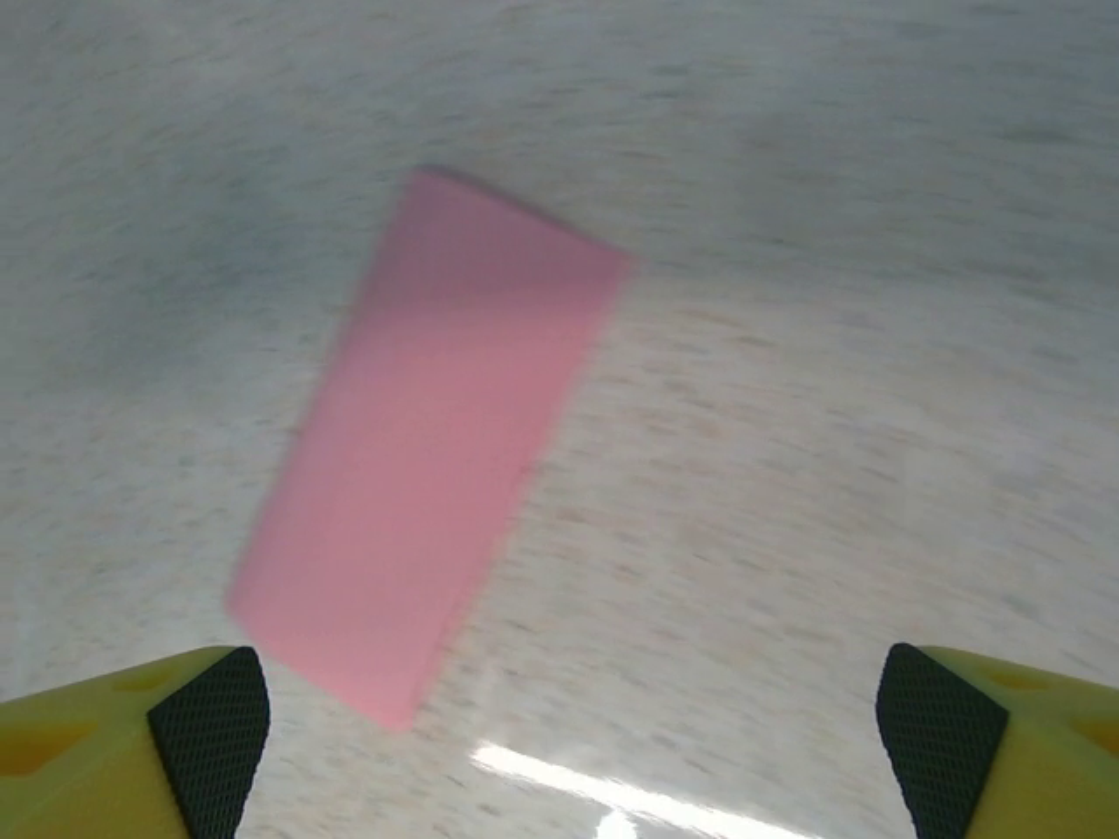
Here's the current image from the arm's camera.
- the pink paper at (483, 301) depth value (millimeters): 248
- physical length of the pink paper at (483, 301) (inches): 7.8
